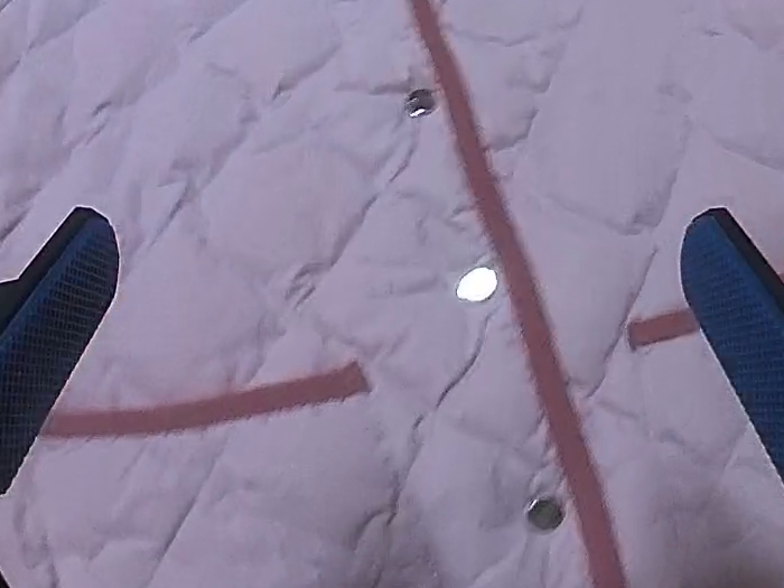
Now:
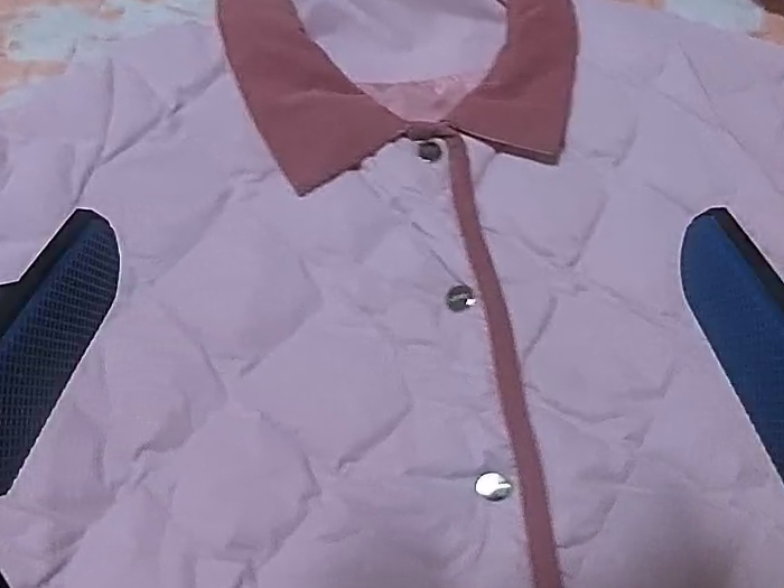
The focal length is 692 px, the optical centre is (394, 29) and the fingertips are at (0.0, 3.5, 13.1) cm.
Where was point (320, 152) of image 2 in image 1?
out of view
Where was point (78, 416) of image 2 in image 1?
[47, 90]
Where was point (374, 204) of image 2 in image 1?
out of view
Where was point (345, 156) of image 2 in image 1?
out of view
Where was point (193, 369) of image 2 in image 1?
[151, 40]
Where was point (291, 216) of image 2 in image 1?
out of view
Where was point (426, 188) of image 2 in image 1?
out of view
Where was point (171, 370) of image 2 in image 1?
[132, 45]
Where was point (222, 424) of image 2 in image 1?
[176, 80]
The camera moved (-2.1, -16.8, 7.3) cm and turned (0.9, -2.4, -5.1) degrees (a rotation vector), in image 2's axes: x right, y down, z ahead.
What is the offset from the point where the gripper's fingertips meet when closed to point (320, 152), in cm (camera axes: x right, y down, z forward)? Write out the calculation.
Same point in image 1: out of view, so can't triangulate
Estimated depth: about 39.0 cm
Right of the camera: about -4.2 cm
Down from the camera: about 7.1 cm
From the fingertips = (right, down, depth) - fingertips = (-4.2, 7.1, 39.0) - (0.0, 3.5, 13.1) = (-4.2, 3.6, 25.9) cm
Between the fingers? no
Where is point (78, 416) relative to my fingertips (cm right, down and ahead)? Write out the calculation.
Same point in image 1: (47, 90)
Lens distortion: too large to triangulate
Estimated depth: about 27.5 cm
Right of the camera: about -15.5 cm
Down from the camera: about 19.0 cm
From the fingertips = (right, down, depth) - fingertips = (-15.5, 19.0, 27.5) - (0.0, 3.5, 13.1) = (-15.5, 15.5, 14.4) cm
Between the fingers? no
